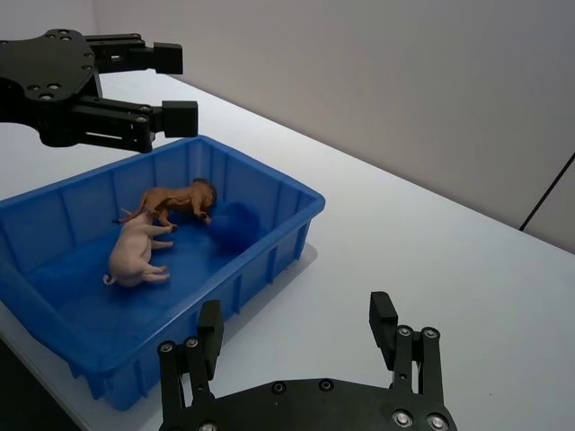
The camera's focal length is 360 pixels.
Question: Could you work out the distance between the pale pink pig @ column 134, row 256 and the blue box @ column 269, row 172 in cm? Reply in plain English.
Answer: About 15.5 centimetres, straight-line.

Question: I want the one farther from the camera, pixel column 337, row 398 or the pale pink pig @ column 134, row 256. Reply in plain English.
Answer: The pale pink pig @ column 134, row 256 is farther.

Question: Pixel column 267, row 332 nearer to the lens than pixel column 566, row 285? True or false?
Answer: true

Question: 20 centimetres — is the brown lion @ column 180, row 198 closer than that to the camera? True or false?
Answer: false

